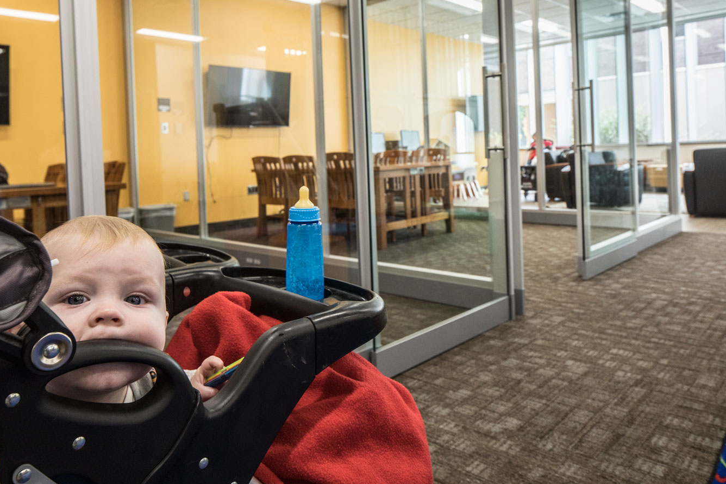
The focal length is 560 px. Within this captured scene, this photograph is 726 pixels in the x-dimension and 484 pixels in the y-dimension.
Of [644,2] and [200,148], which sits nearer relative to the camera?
[200,148]

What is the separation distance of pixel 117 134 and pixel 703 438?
8.67 feet

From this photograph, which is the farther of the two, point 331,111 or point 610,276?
point 610,276

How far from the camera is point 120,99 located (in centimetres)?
292

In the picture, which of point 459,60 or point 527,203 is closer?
point 459,60

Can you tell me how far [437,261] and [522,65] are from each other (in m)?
9.96

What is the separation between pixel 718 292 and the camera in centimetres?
347

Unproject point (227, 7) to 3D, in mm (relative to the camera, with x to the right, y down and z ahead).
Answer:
(-798, -1378, 3293)

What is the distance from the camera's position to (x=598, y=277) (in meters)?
4.00

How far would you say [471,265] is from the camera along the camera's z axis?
2918mm

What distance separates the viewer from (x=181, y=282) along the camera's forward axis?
1.00 m

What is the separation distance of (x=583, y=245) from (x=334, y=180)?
86.7 inches

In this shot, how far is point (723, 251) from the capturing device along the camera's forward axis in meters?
4.77

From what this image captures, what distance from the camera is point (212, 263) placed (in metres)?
1.08

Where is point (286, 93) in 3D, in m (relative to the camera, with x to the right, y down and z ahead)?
(-0.42, -0.82, 3.09)

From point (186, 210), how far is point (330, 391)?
126 inches

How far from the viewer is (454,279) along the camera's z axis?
2.87 meters

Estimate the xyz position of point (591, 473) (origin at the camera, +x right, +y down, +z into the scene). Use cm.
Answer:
(62, 63, 156)

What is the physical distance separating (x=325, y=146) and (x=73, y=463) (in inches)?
88.4

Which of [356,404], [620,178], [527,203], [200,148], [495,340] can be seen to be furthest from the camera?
[527,203]

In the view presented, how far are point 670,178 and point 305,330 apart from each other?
617 cm

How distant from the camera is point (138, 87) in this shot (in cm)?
332

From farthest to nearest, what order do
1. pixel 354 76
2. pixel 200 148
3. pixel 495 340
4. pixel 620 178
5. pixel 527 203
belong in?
pixel 527 203 → pixel 620 178 → pixel 200 148 → pixel 495 340 → pixel 354 76
